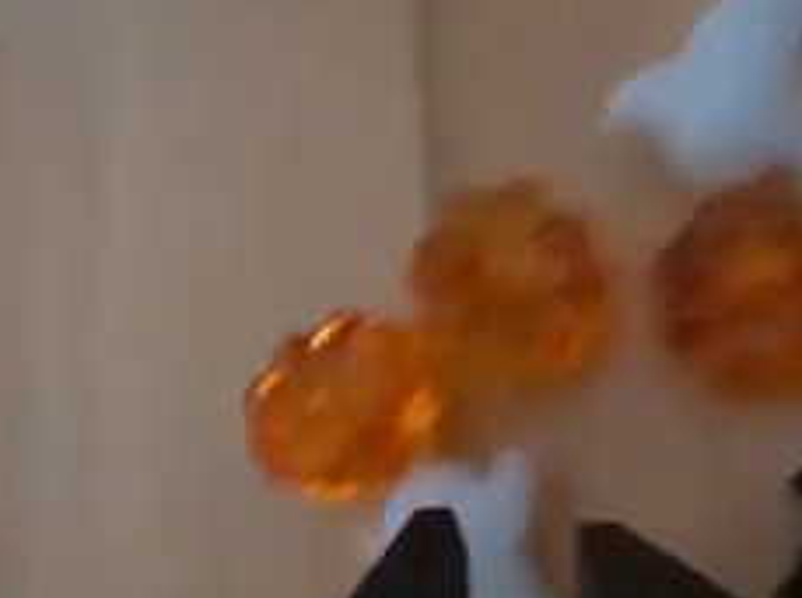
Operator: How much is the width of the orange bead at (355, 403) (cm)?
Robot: 2.3 centimetres
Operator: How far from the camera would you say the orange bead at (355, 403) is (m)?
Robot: 0.131 metres
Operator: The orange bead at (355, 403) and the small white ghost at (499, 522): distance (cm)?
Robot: 2.1 centimetres
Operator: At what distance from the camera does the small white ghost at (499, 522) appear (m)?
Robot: 0.128 metres
